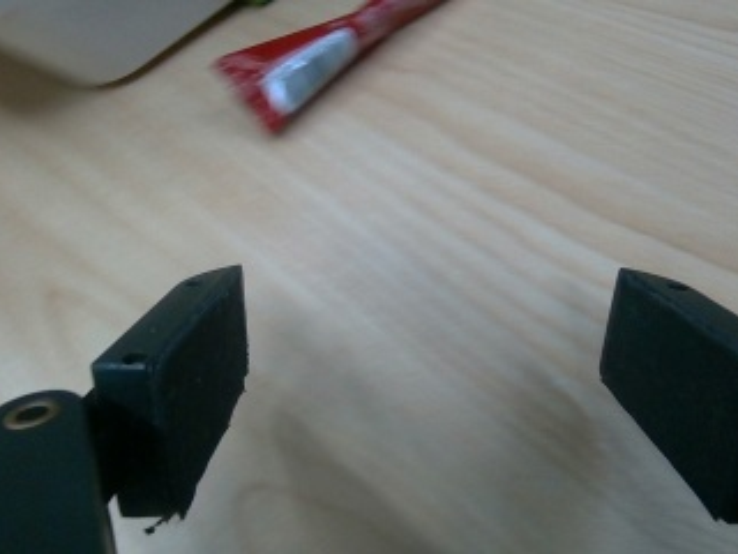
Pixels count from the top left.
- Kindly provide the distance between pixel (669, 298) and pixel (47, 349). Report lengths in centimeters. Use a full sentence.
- A string stretched from pixel (669, 298) to pixel (47, 349) would measure 13.9 cm.
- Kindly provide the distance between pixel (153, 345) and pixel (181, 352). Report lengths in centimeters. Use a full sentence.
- A string stretched from pixel (153, 345) to pixel (181, 352) would measure 0.4 cm.
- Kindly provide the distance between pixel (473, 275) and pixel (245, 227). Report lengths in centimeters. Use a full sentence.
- A string stretched from pixel (473, 275) to pixel (245, 227) would measure 6.5 cm.
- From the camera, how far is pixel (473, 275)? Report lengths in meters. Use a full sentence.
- The distance between the lens and pixel (473, 275) is 0.130 m.
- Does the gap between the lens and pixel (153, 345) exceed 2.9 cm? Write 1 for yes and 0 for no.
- 1
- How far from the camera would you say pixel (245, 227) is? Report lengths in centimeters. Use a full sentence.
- Along the camera's viewing axis, pixel (245, 227) is 14.3 cm out.
